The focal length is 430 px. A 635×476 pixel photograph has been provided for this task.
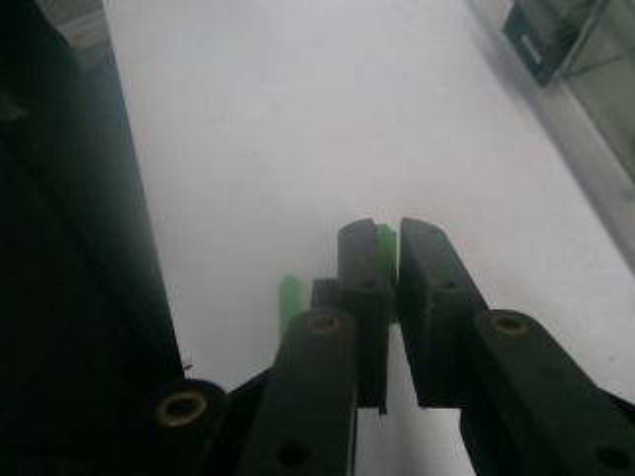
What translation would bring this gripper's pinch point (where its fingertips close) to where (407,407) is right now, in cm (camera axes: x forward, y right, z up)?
(1.4, 1.0, -4.4)

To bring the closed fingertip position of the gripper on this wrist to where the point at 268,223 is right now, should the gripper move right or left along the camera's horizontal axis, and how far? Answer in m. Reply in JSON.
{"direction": "left", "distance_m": 0.033}

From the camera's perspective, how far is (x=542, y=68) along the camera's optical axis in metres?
0.14

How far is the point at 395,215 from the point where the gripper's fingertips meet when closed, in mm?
36

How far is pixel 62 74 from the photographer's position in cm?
36.3

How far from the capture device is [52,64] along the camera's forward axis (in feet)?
1.16

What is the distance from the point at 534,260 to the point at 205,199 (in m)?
0.11

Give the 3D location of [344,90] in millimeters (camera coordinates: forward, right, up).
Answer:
(162, 10, 56)

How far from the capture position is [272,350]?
138 millimetres

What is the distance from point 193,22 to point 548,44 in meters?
0.14

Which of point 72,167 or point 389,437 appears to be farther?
point 72,167

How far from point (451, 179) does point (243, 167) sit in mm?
75

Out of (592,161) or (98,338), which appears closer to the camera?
(592,161)

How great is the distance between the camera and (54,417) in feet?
0.46

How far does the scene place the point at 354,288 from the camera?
0.08 m

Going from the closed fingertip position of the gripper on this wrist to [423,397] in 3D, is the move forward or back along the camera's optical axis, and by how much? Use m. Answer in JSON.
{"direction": "back", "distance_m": 0.035}

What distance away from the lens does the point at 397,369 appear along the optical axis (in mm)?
126

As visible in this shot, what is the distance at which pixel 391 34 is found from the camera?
16.6 centimetres

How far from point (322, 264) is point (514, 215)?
6.5 cm

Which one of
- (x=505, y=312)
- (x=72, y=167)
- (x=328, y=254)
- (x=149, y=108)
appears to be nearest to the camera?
(x=505, y=312)

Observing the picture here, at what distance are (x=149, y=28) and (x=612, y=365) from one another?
0.702ft

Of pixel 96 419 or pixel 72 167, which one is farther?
pixel 72 167

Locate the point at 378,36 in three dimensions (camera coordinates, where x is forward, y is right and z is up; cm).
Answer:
(16.7, 2.4, 7.9)

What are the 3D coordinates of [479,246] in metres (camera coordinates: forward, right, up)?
(0.135, 0.052, -0.003)

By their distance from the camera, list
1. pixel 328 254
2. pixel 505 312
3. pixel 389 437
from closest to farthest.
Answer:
pixel 505 312
pixel 389 437
pixel 328 254

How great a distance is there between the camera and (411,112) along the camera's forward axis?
154 millimetres

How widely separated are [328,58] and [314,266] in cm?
8.3
